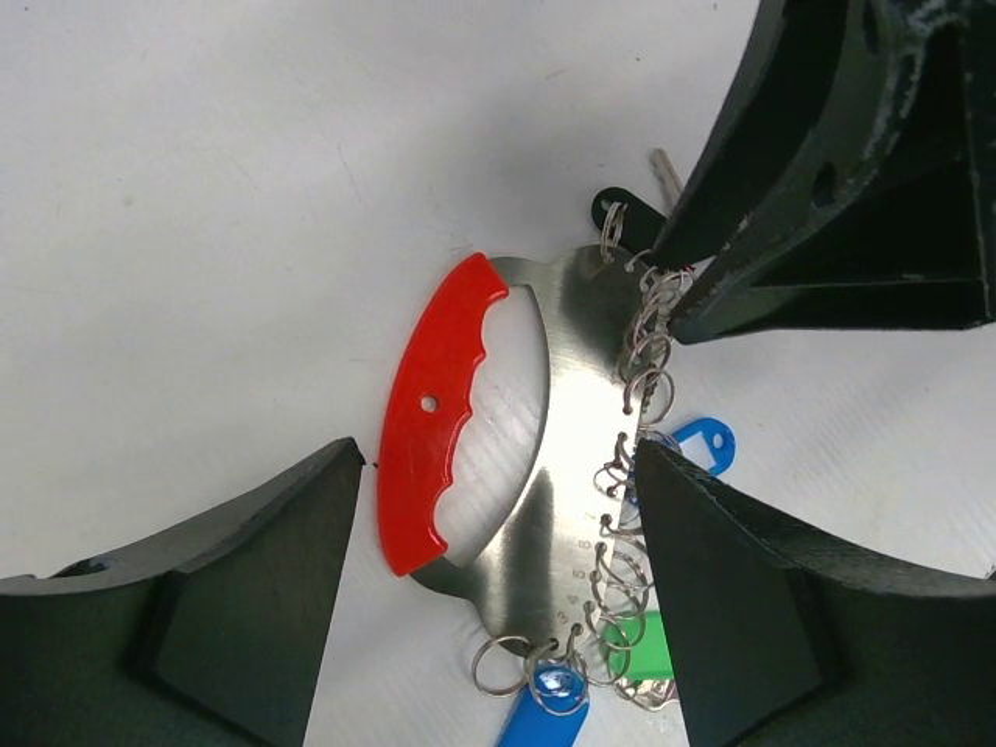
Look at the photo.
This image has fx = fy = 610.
The sideways correction needed to align the end effector with the green tag at (x=651, y=657) is 0.053 m to the right.
The horizontal offset in the image from the tool tip to the red handle is 0.023 m to the left.
The distance from the fingertips to the blue tag at (x=526, y=724) is 0.108 m.
Measured along the approach axis, the fingertips are short of the red handle by 0.046 m.
From where the picture was taken, the green tag at (x=651, y=657) is about 0.209 m away.
